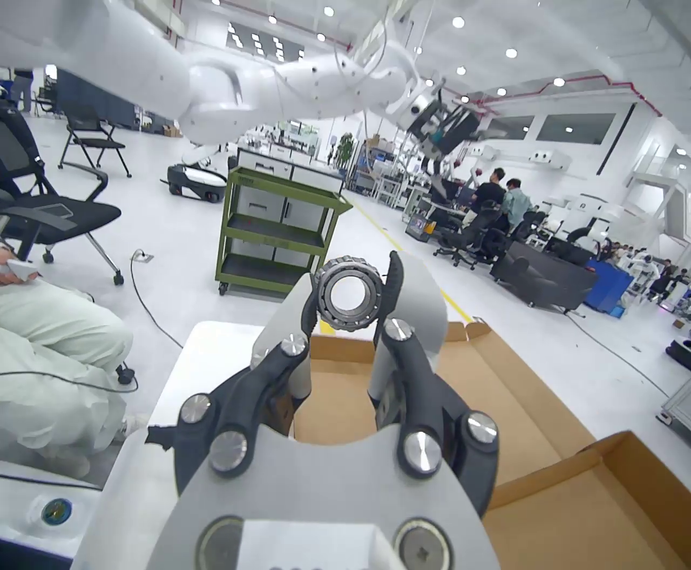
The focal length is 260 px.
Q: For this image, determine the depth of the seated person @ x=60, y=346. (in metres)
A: 0.586 metres
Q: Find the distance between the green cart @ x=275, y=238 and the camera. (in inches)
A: 59.1 inches
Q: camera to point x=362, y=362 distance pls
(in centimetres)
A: 59.3 centimetres
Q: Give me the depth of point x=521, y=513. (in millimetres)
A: 279 millimetres
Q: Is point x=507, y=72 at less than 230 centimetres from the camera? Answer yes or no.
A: no
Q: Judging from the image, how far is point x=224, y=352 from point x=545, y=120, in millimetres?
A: 7462 millimetres
